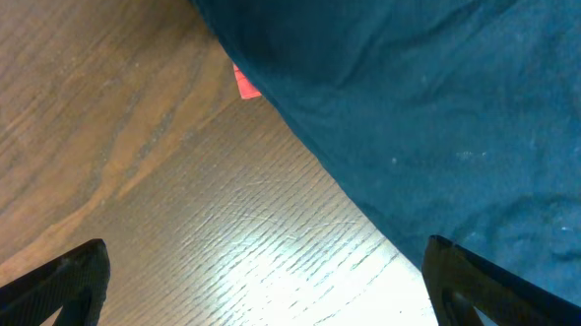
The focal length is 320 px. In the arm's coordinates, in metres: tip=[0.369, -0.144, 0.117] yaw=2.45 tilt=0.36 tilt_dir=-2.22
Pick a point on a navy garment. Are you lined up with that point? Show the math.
Navy garment: pixel (414, 66)
Where the gripper would land: (266, 185)
Error right in the image ≈ 0.094 m
Error up in the image ≈ 0.079 m
Image right, in the arm's axes = (cos(yaw), sin(yaw)) = (cos(2.45), sin(2.45)) = (-0.770, 0.638)
Image up, in the arm's axes = (-sin(yaw), cos(yaw)) = (-0.638, -0.770)
Move = error right * image right + error up * image up = 0.094 * (-0.770, 0.638) + 0.079 * (-0.638, -0.770) = (-0.123, -0.001) m
New position = tip + move = (0.369, -0.144) + (-0.123, -0.001) = (0.246, -0.145) m
Distance to move = sqrt((-0.123)^2 + (-0.001)^2) = 0.123 m
Lined up (within 0.02 m)? 0.123 >= 0.02, so no
